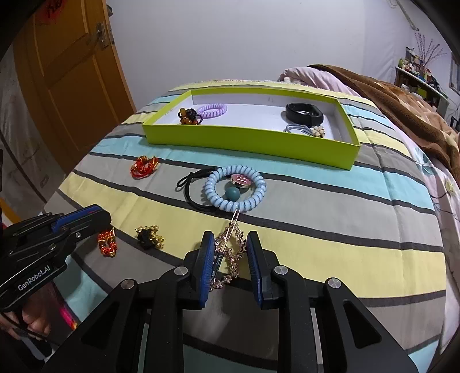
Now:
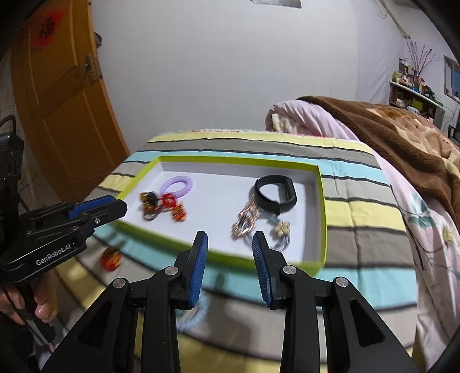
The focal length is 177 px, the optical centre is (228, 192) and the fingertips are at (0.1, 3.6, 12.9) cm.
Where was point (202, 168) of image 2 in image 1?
[233, 99]
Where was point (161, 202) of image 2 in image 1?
[199, 119]
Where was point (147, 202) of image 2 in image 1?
[186, 117]
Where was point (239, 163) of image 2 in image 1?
[269, 94]
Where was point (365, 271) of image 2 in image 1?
[390, 173]
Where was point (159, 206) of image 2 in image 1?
[199, 121]
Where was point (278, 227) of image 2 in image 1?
[315, 131]
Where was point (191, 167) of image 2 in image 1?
[222, 99]
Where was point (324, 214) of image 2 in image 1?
[349, 121]
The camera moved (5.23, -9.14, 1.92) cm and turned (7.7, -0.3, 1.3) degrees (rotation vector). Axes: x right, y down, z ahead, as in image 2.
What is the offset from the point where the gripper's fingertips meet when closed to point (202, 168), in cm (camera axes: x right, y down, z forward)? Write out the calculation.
In image 1: (233, 99)
Lens distortion: too large to triangulate
Depth by eye ≈ 29.5 cm
Right of the camera ≈ -4.5 cm
Down from the camera ≈ -4.0 cm
From the fingertips = (right, down, depth) − fingertips = (-4.5, -4.0, 29.5) − (0.1, 3.6, 12.9) = (-4.6, -7.6, 16.6) cm
Between the fingers? no
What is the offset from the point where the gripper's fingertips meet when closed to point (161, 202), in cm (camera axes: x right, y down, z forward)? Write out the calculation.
In image 1: (199, 119)
Lens distortion: too large to triangulate
Depth by eye ≈ 24.1 cm
Right of the camera ≈ -9.7 cm
Down from the camera ≈ 1.4 cm
From the fingertips = (right, down, depth) − fingertips = (-9.7, 1.4, 24.1) − (0.1, 3.6, 12.9) = (-9.8, -2.2, 11.2) cm
Between the fingers? no
